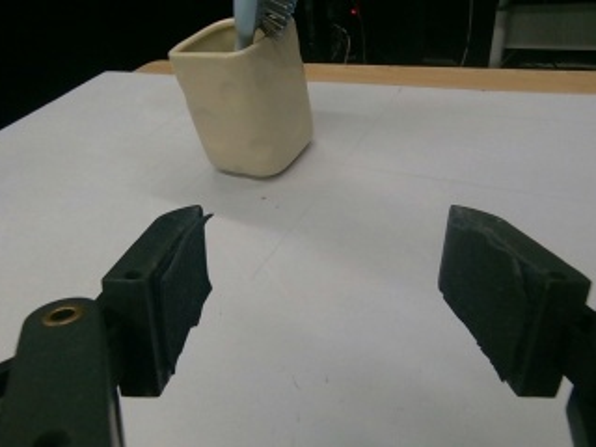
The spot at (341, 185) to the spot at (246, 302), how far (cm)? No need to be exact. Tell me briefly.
Roughly 12cm.
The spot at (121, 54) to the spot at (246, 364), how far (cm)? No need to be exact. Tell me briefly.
Roughly 153cm.
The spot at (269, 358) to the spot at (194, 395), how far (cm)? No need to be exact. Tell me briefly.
Roughly 4cm.
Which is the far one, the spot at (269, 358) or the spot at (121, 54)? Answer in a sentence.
The spot at (121, 54) is farther.
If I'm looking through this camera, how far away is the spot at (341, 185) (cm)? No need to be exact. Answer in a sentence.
It's about 32cm away.
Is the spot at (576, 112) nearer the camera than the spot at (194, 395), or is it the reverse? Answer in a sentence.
The spot at (194, 395) is in front.
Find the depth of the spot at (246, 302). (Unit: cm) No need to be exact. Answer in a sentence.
That's 25cm.
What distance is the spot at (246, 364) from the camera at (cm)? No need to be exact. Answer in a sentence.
It's 21cm away.
